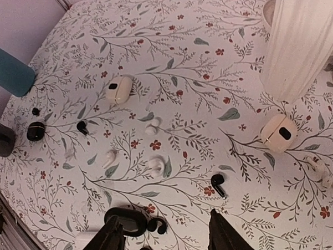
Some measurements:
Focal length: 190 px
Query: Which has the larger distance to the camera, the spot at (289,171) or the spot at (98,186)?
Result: The spot at (98,186)
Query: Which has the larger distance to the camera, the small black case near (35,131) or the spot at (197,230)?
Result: The small black case near (35,131)
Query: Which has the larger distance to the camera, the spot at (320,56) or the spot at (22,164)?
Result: The spot at (22,164)
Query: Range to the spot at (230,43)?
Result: 12.5 inches
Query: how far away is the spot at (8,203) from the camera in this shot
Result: 13.0 inches
